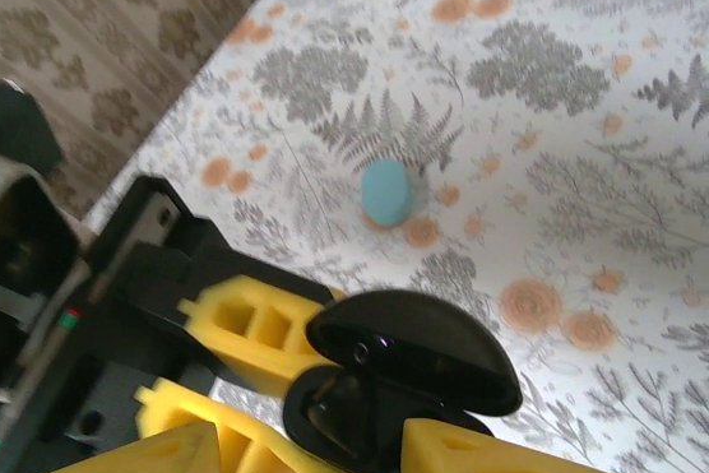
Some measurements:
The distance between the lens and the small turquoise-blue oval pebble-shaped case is 427 mm.
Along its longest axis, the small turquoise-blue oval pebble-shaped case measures 62 mm.
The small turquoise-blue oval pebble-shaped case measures 42 mm across.
